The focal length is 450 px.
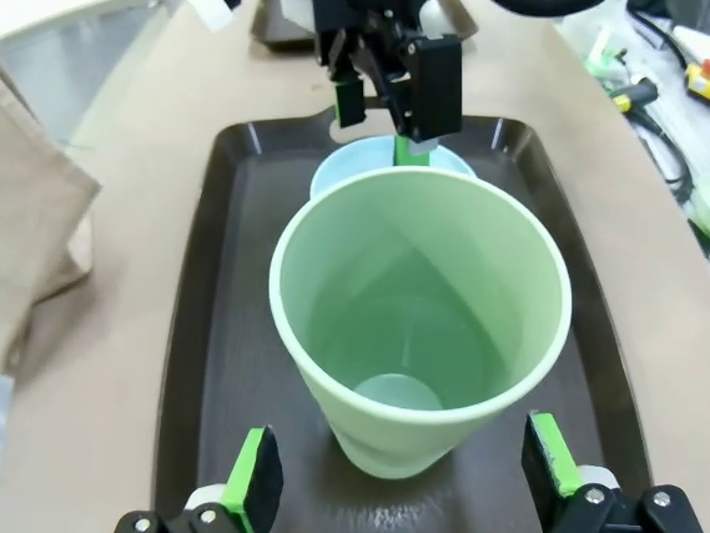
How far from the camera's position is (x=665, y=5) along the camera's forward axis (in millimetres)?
1723

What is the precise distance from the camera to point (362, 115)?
348 millimetres

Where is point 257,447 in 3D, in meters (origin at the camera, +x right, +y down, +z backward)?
(-0.027, 0.050, -0.117)

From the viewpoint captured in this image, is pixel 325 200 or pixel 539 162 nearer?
pixel 325 200

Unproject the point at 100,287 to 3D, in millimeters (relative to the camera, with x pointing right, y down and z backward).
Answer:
(-204, 15, -324)

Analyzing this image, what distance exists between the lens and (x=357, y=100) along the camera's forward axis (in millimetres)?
336

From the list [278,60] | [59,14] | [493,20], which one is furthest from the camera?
[59,14]

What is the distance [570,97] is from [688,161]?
1.216ft

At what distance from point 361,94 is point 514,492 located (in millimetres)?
298

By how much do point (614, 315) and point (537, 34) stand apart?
1.550 ft

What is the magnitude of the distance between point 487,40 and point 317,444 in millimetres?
549

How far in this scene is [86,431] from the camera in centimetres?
25.6

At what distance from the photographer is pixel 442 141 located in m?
0.40

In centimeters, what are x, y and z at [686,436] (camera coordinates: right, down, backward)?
(23.6, 11.9, -24.5)

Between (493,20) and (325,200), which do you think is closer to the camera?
(325,200)

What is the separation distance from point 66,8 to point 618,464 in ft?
4.15

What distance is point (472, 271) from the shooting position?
0.17m

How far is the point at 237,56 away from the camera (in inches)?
20.66

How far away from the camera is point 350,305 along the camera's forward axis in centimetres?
19.3

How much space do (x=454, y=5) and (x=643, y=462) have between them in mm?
608

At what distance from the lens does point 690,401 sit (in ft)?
0.85

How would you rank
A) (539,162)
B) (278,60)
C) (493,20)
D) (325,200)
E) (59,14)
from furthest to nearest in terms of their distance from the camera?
1. (59,14)
2. (493,20)
3. (278,60)
4. (539,162)
5. (325,200)

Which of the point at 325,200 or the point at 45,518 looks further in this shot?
the point at 45,518
